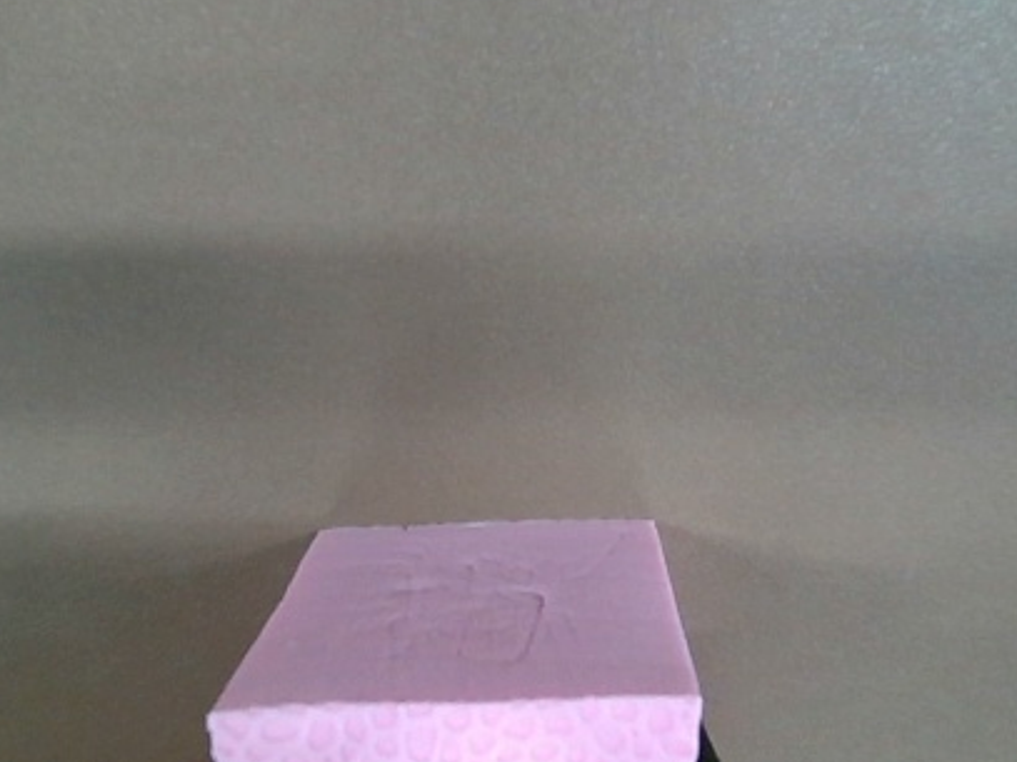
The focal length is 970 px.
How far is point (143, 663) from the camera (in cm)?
17.8
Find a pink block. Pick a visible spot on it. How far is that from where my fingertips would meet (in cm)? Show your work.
Where the fingertips would meet: pixel (479, 715), depth ≈ 16.4 cm
Pink block: pixel (456, 720), depth ≈ 11.2 cm
Ahead = object depth - fingertip depth = 11.2 - 16.4 = -5.2 cm
Right of the fingertips ≈ 0.1 cm
Down from the fingertips ≈ -1.8 cm
Distance = √(ahead² + right² + down²) = √((-5.2)² + 0.1² + (-1.8)²) = 5.5 cm
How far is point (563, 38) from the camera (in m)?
0.154
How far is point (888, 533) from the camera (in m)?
0.174
